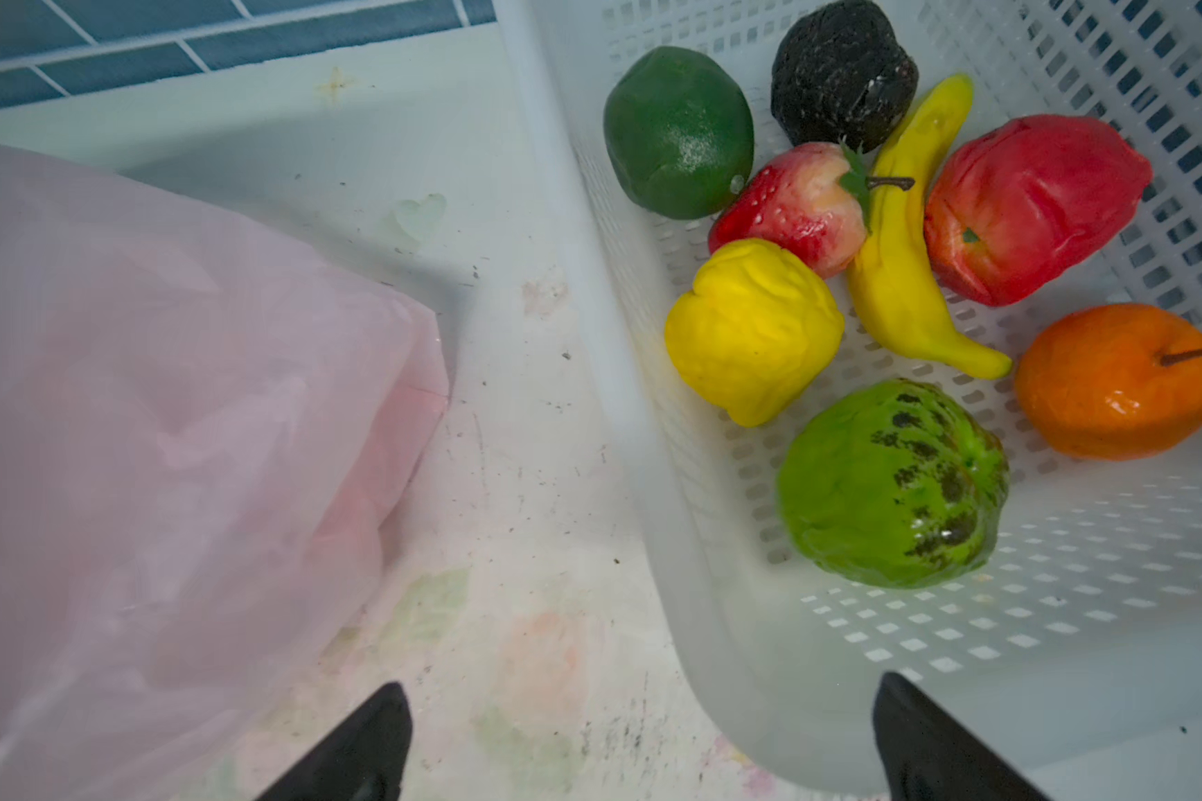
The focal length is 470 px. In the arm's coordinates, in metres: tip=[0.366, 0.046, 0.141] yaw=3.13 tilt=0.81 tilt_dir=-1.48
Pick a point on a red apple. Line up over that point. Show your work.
Red apple: at (1031, 204)
Going straight down, the gripper lands at: (656, 644)
Error right in the picture ≈ 0.152 m
Error up in the picture ≈ 0.157 m
Picture right, in the arm's axes = (cos(yaw), sin(yaw)) = (cos(3.13), sin(3.13)) = (-1.000, 0.012)
Picture up, in the arm's axes = (-sin(yaw), cos(yaw)) = (-0.012, -1.000)
Move = error right × picture right + error up × picture up = 0.152 × (-1.000, 0.012) + 0.157 × (-0.012, -1.000) = (-0.154, -0.155) m
New position = tip + move = (0.366, 0.046) + (-0.154, -0.155) = (0.212, -0.109) m
Distance to move = √((-0.154)² + (-0.155)²) = 0.218 m
Lined up to begin with (within 0.02 m)? 0.218 ≥ 0.02, so no
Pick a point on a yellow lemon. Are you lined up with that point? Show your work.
Yellow lemon: at (754, 326)
Going straight down, the gripper lands at: (656, 644)
Error right in the picture ≈ 0.041 m
Error up in the picture ≈ 0.107 m
Picture right, in the arm's axes = (cos(yaw), sin(yaw)) = (cos(3.13), sin(3.13)) = (-1.000, 0.012)
Picture up, in the arm's axes = (-sin(yaw), cos(yaw)) = (-0.012, -1.000)
Move = error right × picture right + error up × picture up = 0.041 × (-1.000, 0.012) + 0.107 × (-0.012, -1.000) = (-0.042, -0.107) m
New position = tip + move = (0.366, 0.046) + (-0.042, -0.107) = (0.324, -0.061) m
Distance to move = √((-0.042)² + (-0.107)²) = 0.115 m
Lined up (within 0.02 m)? 0.115 ≥ 0.02, so no
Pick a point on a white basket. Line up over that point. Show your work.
White basket: at (677, 575)
Going straight down, the gripper lands at: (656, 644)
Error right in the picture ≈ 0.010 m
Error up in the picture ≈ 0.022 m
Picture right, in the arm's axes = (cos(yaw), sin(yaw)) = (cos(3.13), sin(3.13)) = (-1.000, 0.012)
Picture up, in the arm's axes = (-sin(yaw), cos(yaw)) = (-0.012, -1.000)
Move = error right × picture right + error up × picture up = 0.010 × (-1.000, 0.012) + 0.022 × (-0.012, -1.000) = (-0.010, -0.022) m
New position = tip + move = (0.366, 0.046) + (-0.010, -0.022) = (0.356, 0.024) m
Distance to move = √((-0.010)² + (-0.022)²) = 0.024 m
Lined up to begin with (within 0.02 m)? 0.024 ≥ 0.02, so no
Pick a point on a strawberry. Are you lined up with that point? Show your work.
Strawberry: at (794, 204)
Going straight down, the gripper lands at: (656, 644)
Error right in the picture ≈ 0.064 m
Error up in the picture ≈ 0.170 m
Picture right, in the arm's axes = (cos(yaw), sin(yaw)) = (cos(3.13), sin(3.13)) = (-1.000, 0.012)
Picture up, in the arm's axes = (-sin(yaw), cos(yaw)) = (-0.012, -1.000)
Move = error right × picture right + error up × picture up = 0.064 × (-1.000, 0.012) + 0.170 × (-0.012, -1.000) = (-0.066, -0.169) m
New position = tip + move = (0.366, 0.046) + (-0.066, -0.169) = (0.300, -0.123) m
Distance to move = √((-0.066)² + (-0.169)²) = 0.181 m
Lined up (within 0.02 m)? 0.181 ≥ 0.02, so no
